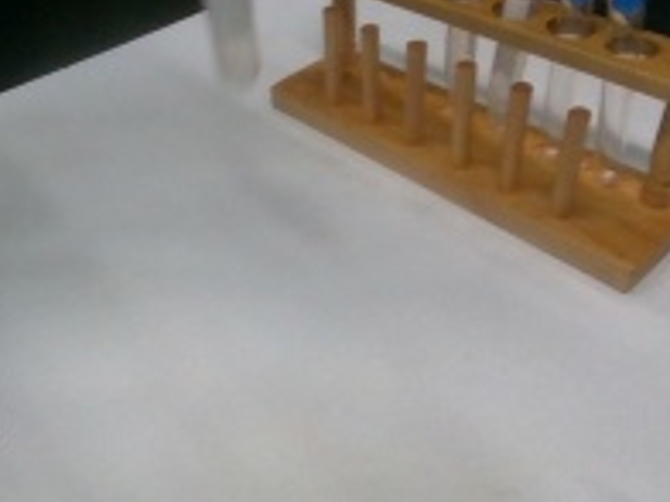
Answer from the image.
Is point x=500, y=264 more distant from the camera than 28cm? Yes.
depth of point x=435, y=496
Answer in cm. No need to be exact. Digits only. 27
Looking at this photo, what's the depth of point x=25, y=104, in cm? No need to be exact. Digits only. 48
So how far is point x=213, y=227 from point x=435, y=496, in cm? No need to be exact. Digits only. 18
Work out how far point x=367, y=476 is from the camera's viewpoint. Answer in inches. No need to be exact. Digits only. 11
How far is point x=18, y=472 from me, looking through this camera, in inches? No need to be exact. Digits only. 11
